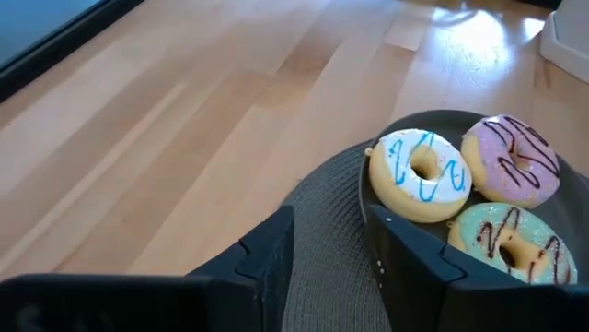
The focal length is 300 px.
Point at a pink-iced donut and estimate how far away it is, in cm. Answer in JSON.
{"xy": [510, 157], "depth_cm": 24.1}
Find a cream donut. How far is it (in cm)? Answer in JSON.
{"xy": [418, 170], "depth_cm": 25.6}
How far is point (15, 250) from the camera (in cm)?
23.0
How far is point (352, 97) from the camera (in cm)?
33.2
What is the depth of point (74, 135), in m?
0.291
